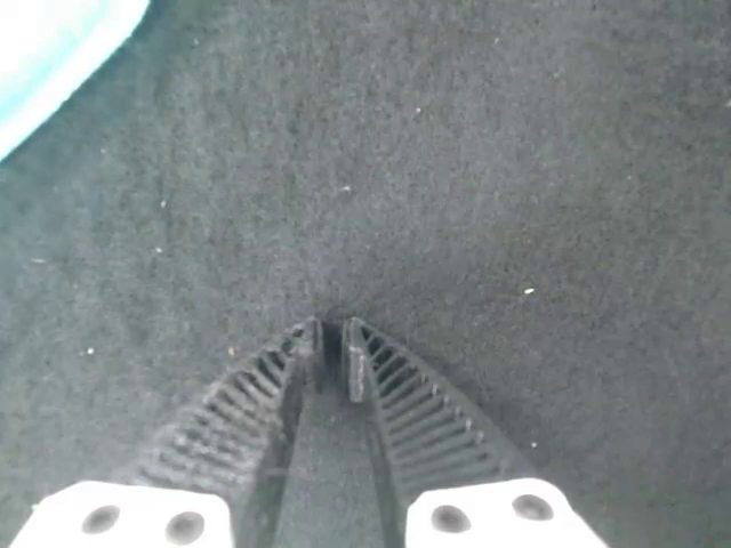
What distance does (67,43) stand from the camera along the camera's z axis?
0.433ft

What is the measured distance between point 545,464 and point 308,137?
0.11 meters

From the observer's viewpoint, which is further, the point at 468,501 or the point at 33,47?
the point at 33,47

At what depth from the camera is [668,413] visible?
0.14m

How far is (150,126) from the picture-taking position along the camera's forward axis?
13.8 cm

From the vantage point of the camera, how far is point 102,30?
0.13 metres

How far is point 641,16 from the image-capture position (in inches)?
5.01

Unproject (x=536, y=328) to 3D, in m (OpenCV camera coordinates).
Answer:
(0.046, 0.016, 0.136)

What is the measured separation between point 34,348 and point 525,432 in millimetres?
137

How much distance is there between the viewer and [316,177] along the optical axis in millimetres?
136

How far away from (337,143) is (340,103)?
10mm

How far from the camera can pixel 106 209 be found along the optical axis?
0.14m

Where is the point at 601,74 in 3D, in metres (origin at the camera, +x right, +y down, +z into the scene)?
(0.060, -0.048, 0.129)

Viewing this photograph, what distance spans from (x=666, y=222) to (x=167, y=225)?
12.9cm

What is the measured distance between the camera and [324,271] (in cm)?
13.8

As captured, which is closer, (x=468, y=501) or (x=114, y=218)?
(x=468, y=501)

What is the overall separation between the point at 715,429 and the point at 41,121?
19.4 cm

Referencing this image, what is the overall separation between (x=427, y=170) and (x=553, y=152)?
32mm

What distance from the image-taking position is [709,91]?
128mm

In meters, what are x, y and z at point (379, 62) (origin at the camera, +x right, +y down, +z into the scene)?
(0.005, -0.052, 0.132)
